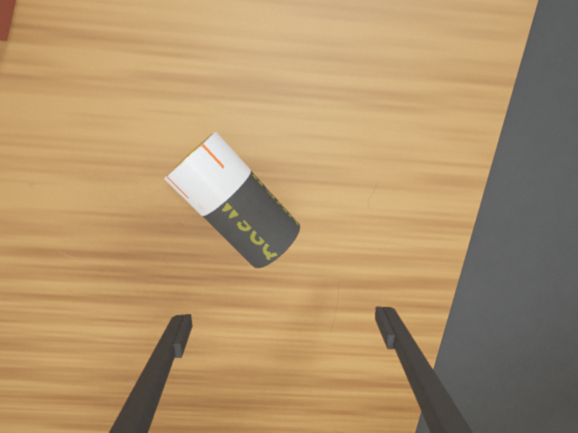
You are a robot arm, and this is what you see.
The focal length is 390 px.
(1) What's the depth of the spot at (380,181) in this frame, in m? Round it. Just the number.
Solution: 0.17
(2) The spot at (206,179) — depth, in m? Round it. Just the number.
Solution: 0.14
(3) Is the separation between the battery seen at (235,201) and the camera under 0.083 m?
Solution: no
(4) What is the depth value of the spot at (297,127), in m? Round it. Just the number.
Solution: 0.16
